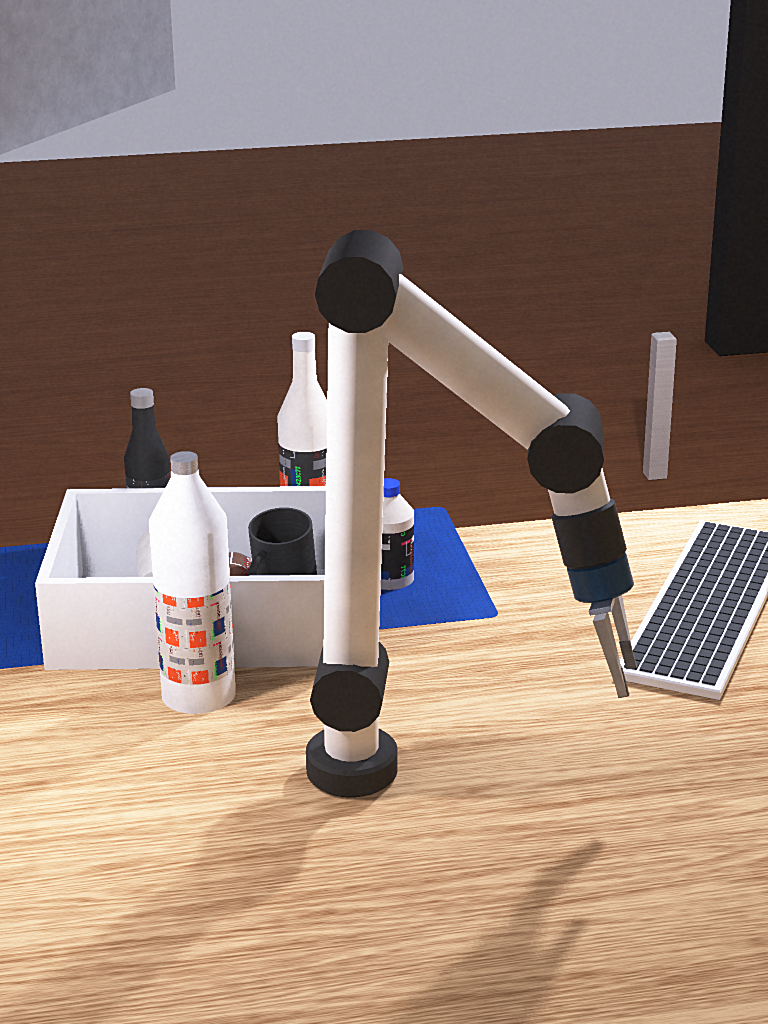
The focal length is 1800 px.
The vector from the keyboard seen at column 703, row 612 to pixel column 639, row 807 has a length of 0.41 m.
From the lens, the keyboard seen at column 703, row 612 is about 2.28 m away.
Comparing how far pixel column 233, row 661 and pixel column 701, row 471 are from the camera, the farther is pixel column 701, row 471.
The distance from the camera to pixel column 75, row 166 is 6.46 m.
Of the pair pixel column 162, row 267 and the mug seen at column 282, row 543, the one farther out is pixel column 162, row 267.
